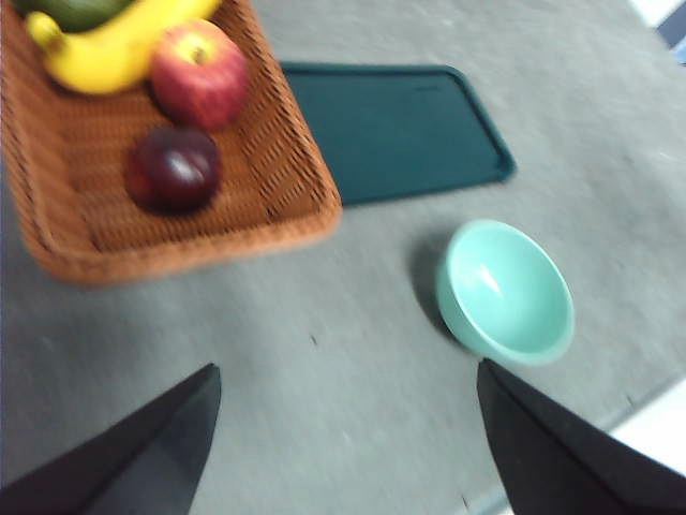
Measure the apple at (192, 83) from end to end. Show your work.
Actual span ≈ 7.1 cm
Edges: (165, 111), (233, 43)
Apparent span = √((233 - 165)² + (111 - 43)²) = 96 px
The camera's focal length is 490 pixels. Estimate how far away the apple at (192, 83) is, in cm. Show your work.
Distance from the camera = focal length × actual span / apparent span = 490 × 7.1 / 96 = 36.2 cm
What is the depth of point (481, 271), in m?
0.455
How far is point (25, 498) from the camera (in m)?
0.069
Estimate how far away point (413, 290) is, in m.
0.426
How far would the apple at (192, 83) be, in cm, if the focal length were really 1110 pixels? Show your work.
Distance from the camera = focal length × actual span / apparent span = 1110 × 7.1 / 96 = 82.1 cm
